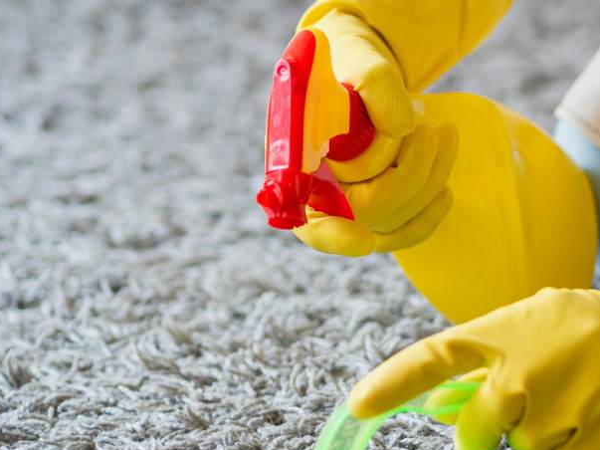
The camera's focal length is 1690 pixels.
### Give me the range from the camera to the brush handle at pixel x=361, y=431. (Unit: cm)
Maybe 75.9 centimetres.

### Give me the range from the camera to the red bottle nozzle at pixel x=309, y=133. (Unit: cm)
Maybe 78.0 centimetres.

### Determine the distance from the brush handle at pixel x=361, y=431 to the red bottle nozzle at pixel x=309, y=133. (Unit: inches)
That's roughly 5.5 inches.

